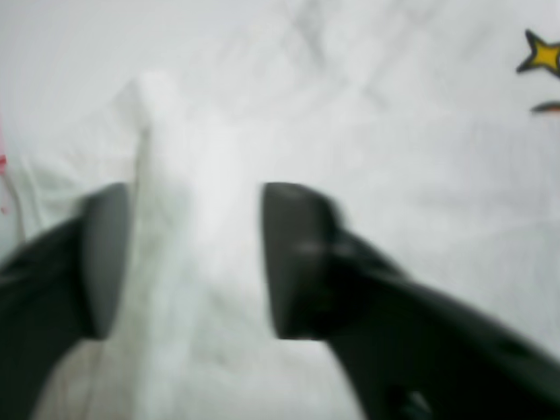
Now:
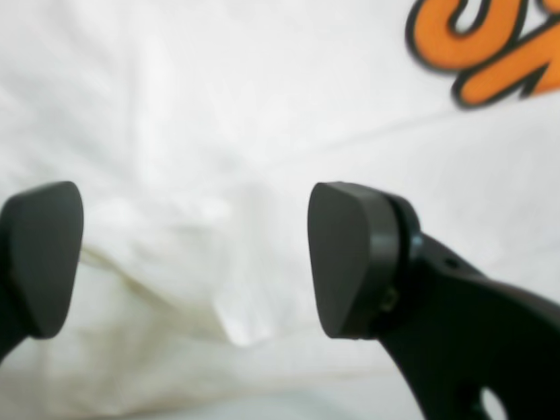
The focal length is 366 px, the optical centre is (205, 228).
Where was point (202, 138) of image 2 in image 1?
[239, 269]
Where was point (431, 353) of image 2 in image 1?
on the gripper
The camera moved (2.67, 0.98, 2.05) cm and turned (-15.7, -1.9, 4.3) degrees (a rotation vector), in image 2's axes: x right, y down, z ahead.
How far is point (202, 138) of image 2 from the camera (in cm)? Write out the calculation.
Same point in image 1: (239, 269)
Lens distortion: small
Corrected for the turn = (239, 269) rotated by (15.7, 1.9, -4.3) degrees = (251, 165)
Disparity in x = 251 − 202 = 49 px
Pixels from centre = 251 − 205 = 46 px
Depth = (focal length × move right − pixels from centre × move ahead) ÷ disparity = (366 × 2.67 − 46 × 2.05) ÷ 49 = (977.22 − 94.3) ÷ 49 = 882.92 ÷ 49 = 18.0 cm
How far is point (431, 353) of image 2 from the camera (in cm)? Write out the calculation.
Same point in image 1: it moves with the camera, so can't triangulate
Depth by eye ≈ 7.0 cm
